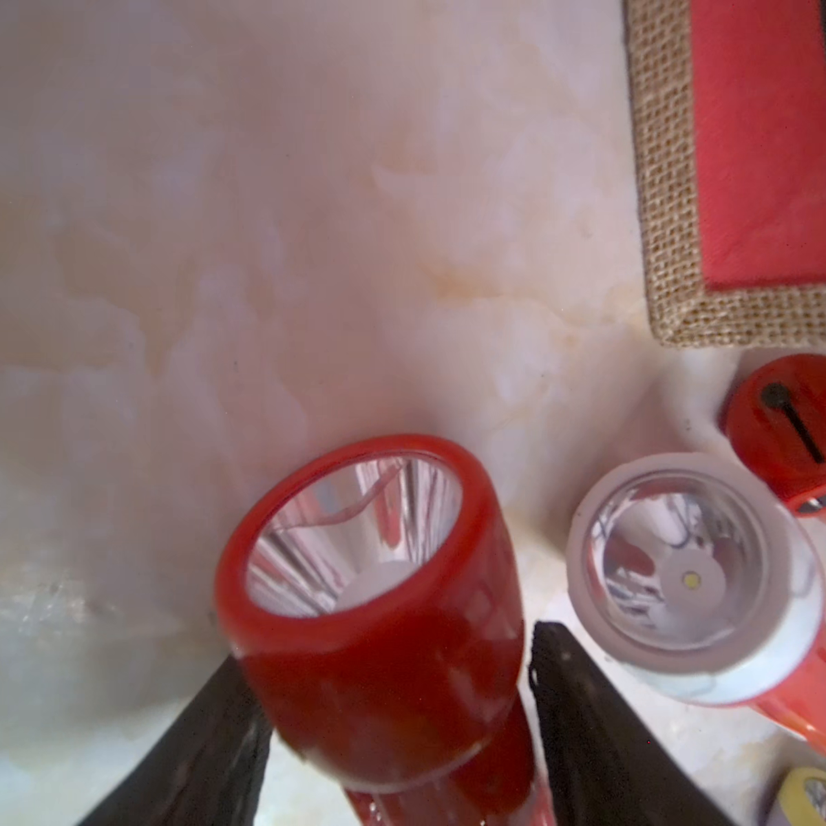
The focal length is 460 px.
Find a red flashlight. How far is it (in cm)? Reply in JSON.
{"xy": [422, 580], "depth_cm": 6.6}
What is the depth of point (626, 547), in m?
0.106
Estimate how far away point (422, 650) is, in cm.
6.4
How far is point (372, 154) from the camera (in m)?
0.085
